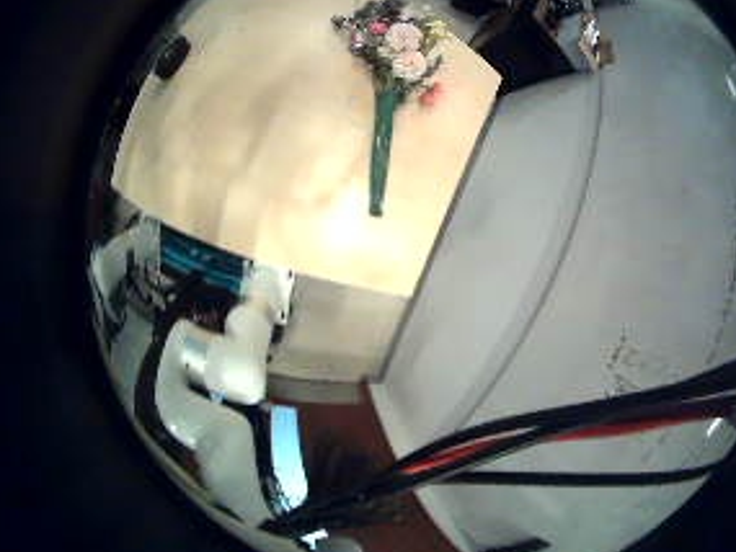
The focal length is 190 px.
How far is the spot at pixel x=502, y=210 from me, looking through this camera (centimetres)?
about 74.8 cm
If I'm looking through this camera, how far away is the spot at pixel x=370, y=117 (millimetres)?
about 344 mm
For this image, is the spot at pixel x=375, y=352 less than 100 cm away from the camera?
no
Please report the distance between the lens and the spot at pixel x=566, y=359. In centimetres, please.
about 37.7 cm
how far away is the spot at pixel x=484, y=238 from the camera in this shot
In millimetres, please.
about 844 mm
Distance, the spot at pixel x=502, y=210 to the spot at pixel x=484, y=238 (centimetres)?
about 17.6 cm
